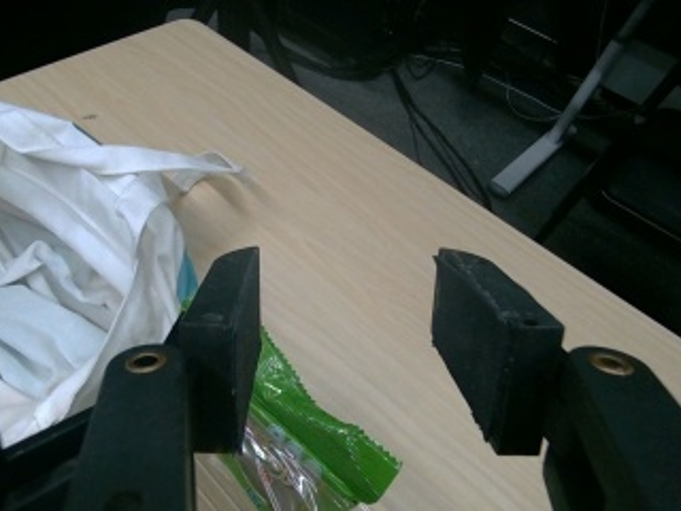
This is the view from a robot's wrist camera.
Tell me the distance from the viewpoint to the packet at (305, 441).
roughly 18.0 cm
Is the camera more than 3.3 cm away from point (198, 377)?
yes
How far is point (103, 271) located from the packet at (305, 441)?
roughly 20.3 cm
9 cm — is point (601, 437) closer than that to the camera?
yes
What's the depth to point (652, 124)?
roughly 99.3 cm
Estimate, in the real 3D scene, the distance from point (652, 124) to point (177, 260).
roughly 105.7 cm
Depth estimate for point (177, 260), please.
roughly 29.4 cm
